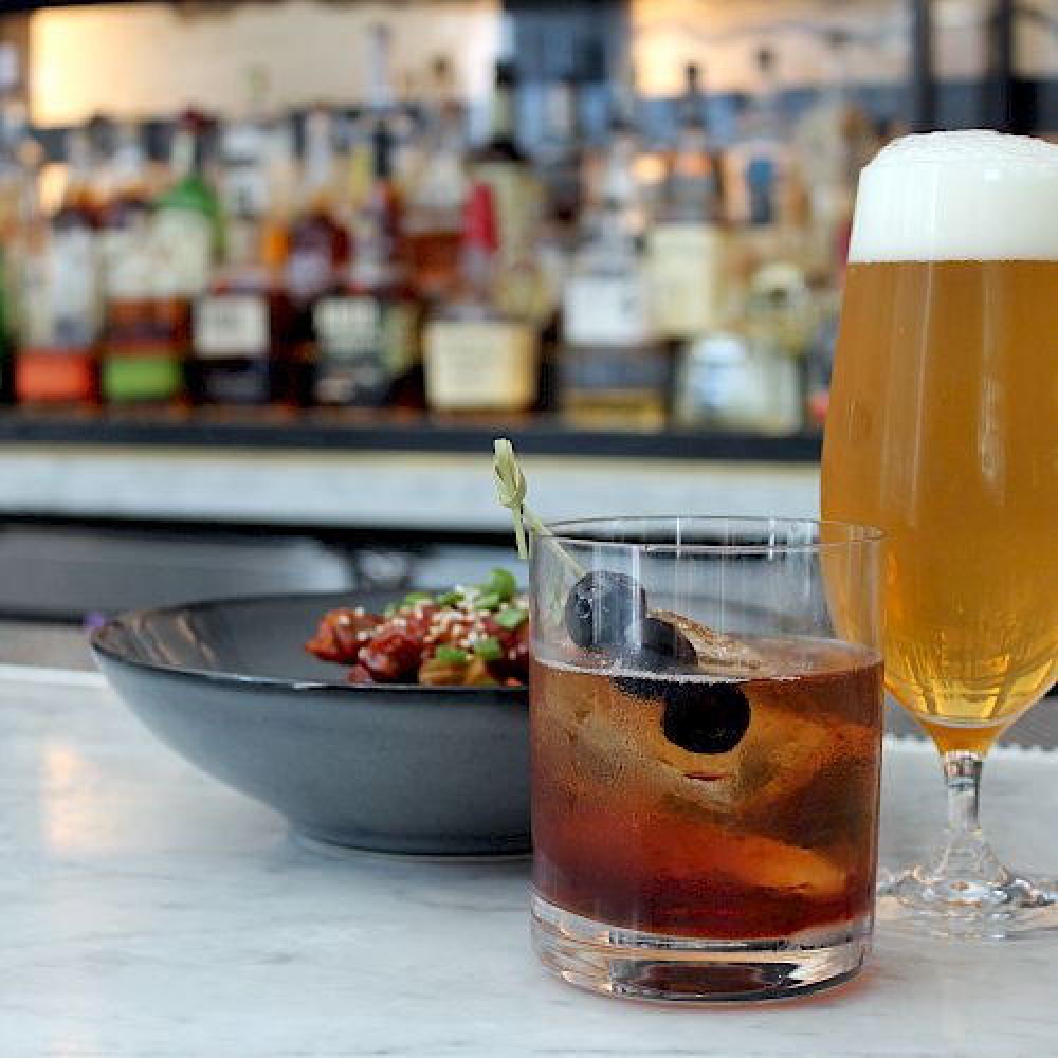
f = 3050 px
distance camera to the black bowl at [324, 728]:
32.3 inches
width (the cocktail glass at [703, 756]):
3.2 inches
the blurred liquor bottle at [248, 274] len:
10.1 inches
